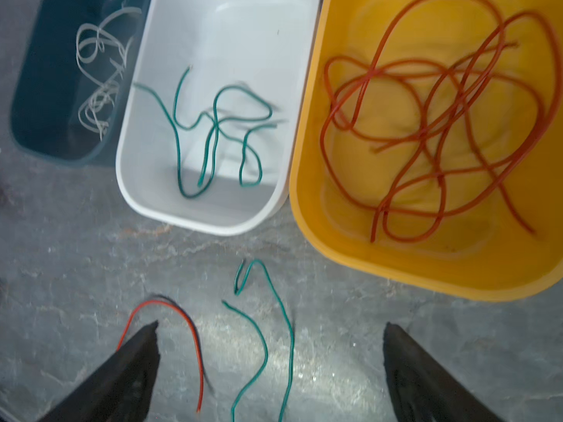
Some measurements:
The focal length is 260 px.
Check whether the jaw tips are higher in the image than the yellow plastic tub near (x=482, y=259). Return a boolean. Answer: false
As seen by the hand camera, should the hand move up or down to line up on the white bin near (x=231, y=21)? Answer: up
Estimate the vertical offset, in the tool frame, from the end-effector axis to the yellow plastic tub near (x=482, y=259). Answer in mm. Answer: down 38 mm
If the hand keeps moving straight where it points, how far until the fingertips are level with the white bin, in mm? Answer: 279 mm
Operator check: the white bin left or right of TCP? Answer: left
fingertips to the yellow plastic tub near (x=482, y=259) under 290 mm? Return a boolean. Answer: true
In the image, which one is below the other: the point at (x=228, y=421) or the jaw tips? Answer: the point at (x=228, y=421)
